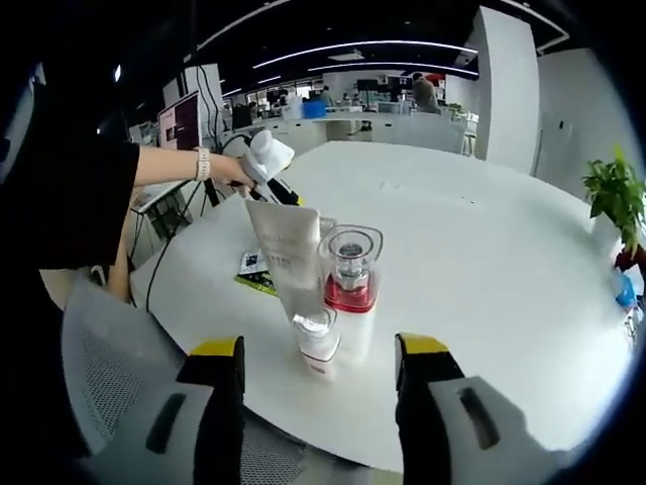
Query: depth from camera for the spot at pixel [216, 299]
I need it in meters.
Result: About 0.309 meters from the camera.
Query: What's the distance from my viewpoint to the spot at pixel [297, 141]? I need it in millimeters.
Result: It's 2616 millimeters away.
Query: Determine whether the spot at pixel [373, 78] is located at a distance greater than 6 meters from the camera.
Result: no
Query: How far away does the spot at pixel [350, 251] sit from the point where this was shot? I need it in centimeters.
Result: Its depth is about 12.7 centimeters.
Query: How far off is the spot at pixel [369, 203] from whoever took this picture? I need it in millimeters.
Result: About 493 millimeters from the camera.
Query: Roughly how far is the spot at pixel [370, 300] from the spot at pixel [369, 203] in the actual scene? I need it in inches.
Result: ~15.2 inches
